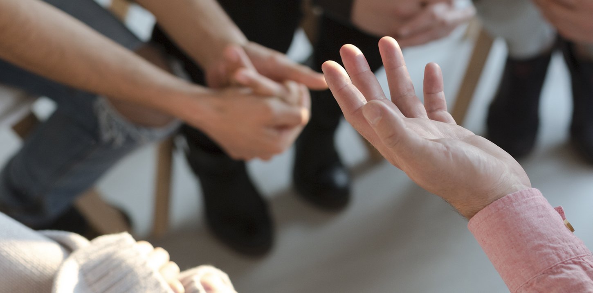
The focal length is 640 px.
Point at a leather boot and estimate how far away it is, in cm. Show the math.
Position in the image: (229, 198)
Edge pixels: (187, 125), (263, 254)
Span in the image = √((263 - 187)² + (254 - 125)²) = 150 px
Actual span ≈ 29.7 cm
Depth = focal length × actual span / span in the image = 640 × 29.7 / 150 = 126.7 cm
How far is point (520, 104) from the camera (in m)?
1.373
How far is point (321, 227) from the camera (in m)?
1.284
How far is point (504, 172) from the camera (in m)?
0.561
